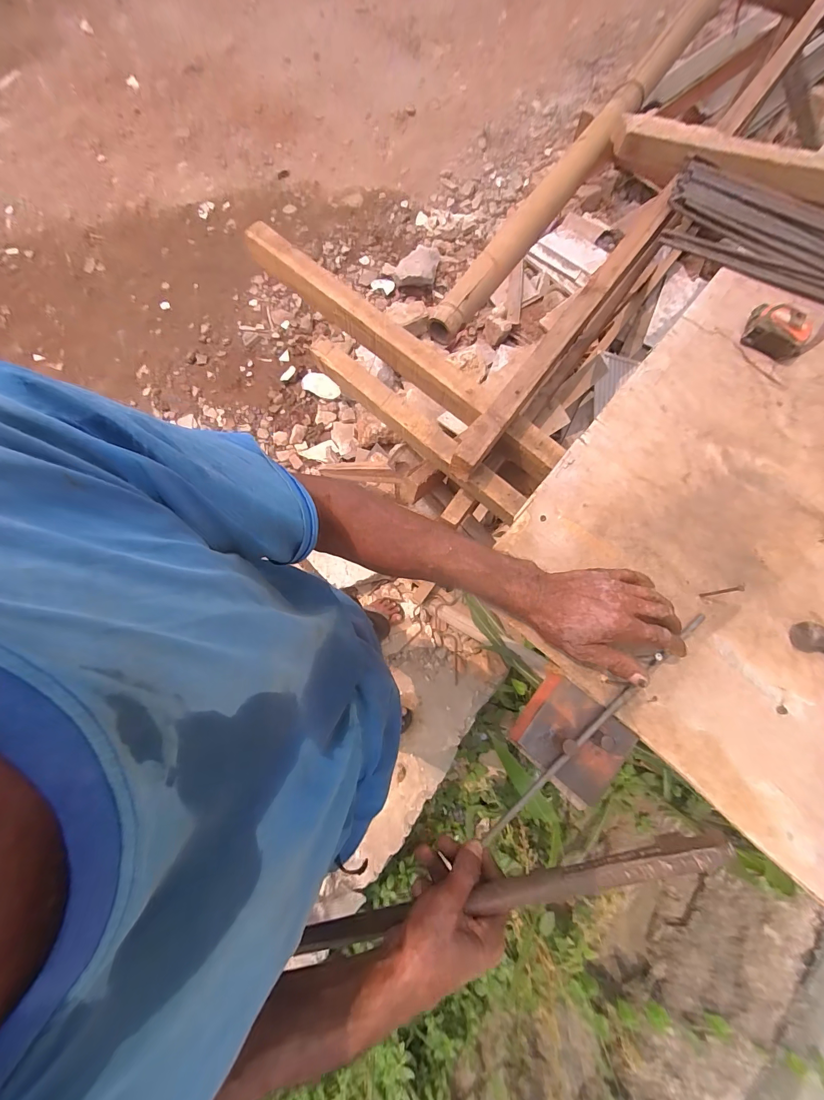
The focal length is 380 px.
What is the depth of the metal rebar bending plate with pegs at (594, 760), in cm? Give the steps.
Edge pixels: (524, 706), (615, 776)
True size ~ 12.4 cm
Apparent size = sqrt((615 - 524)**2 + (776 - 706)**2) = 115 px
Depth = focal length * true size / apparent size = 380 * 12.4 / 115 = 41.0 cm
